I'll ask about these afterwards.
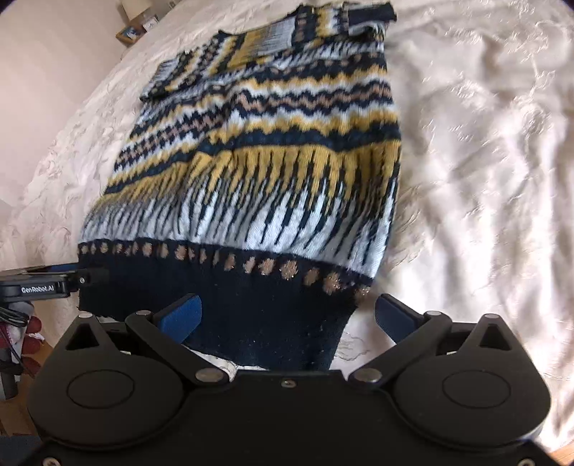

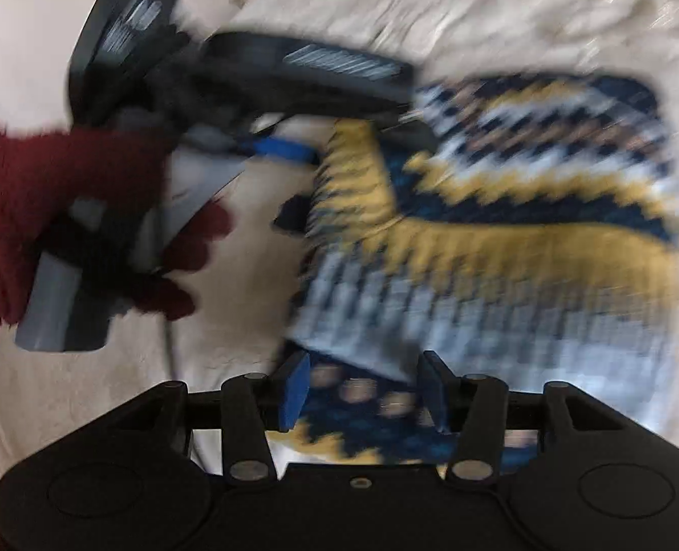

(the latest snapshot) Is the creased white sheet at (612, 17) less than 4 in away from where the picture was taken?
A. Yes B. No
B
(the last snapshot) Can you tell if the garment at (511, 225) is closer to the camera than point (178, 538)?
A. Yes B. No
B
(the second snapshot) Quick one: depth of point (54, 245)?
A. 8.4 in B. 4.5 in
B
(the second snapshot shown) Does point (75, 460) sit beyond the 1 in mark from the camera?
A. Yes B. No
A
